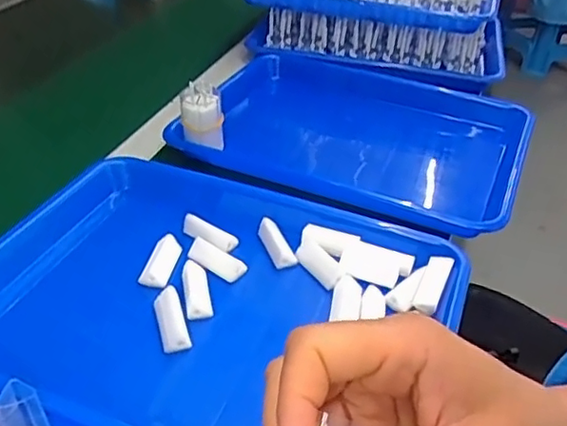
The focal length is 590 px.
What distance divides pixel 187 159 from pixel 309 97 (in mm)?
233

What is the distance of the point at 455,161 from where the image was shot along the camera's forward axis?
2.013 feet

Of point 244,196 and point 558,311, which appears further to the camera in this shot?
point 558,311

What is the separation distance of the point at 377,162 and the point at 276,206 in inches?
6.02

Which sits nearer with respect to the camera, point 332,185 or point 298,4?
point 332,185

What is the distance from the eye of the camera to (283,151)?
0.786 metres

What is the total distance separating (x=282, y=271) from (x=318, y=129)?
0.345m

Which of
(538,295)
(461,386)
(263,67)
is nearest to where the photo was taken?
(461,386)

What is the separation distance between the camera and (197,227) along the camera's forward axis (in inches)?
19.14

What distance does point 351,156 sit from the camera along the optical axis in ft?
2.044

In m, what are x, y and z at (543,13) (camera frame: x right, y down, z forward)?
(1.142, -0.875, 2.607)

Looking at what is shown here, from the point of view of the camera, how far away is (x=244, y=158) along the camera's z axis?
22.54 inches

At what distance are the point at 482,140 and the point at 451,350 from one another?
51.9 cm

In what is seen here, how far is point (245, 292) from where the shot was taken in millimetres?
452

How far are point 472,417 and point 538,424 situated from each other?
0.088ft

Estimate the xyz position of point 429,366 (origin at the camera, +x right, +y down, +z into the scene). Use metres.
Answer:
(0.050, 0.053, 0.204)

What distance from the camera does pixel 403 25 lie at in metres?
0.747

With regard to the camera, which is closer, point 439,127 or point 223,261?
point 223,261

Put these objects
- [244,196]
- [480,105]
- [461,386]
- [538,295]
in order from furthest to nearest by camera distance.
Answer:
1. [538,295]
2. [480,105]
3. [244,196]
4. [461,386]

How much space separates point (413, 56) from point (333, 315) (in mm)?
452

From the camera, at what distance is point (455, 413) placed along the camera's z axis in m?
0.203

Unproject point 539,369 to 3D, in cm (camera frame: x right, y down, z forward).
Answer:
(31.5, 19.2, 73.0)

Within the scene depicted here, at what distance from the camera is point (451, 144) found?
706 mm
